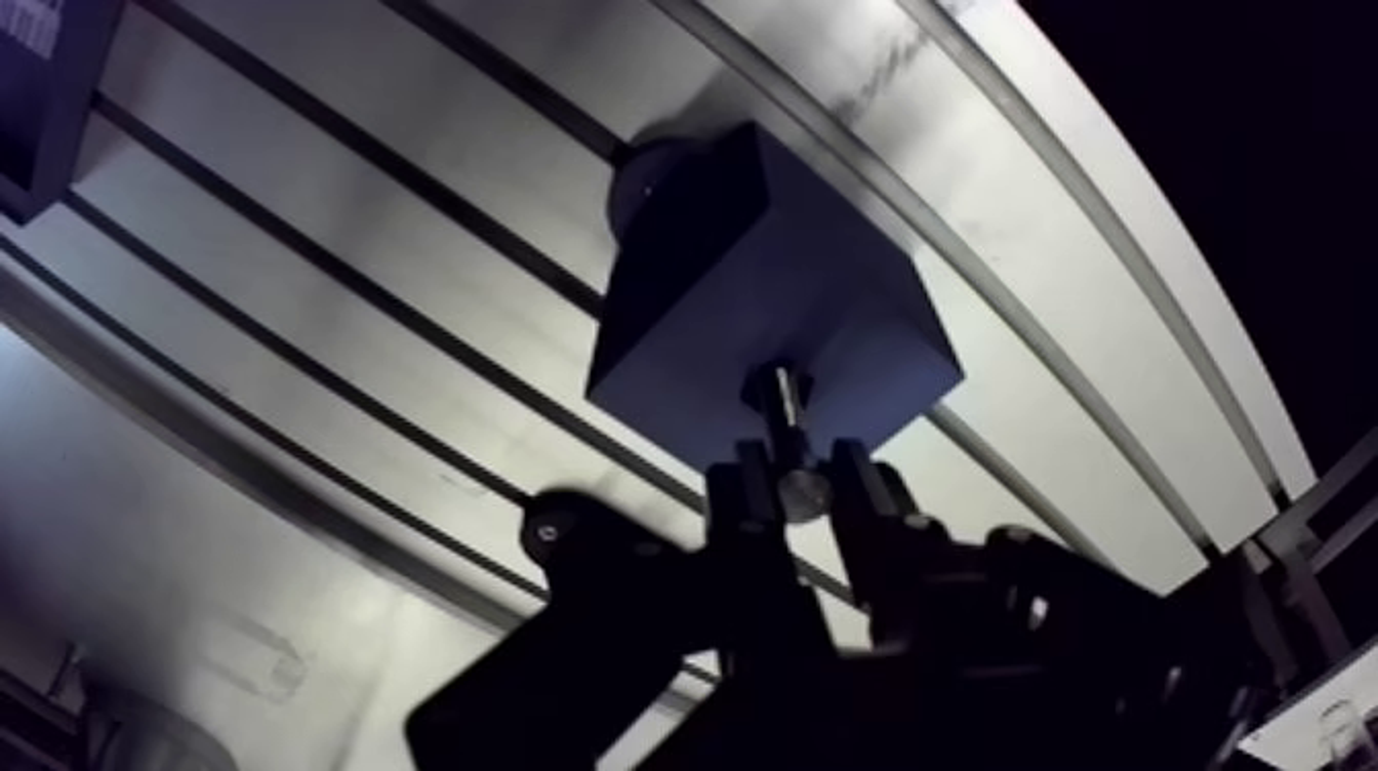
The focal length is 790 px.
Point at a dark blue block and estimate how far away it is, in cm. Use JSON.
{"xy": [763, 279], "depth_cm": 18.8}
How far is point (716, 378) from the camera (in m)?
0.206
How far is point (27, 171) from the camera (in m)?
0.227
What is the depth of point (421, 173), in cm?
25.5
